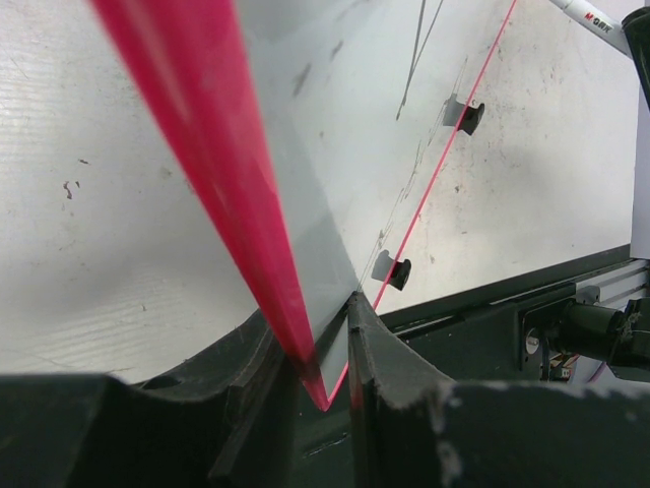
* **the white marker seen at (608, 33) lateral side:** Right
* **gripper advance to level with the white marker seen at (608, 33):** 15.5 cm
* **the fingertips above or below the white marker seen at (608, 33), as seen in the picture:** Below
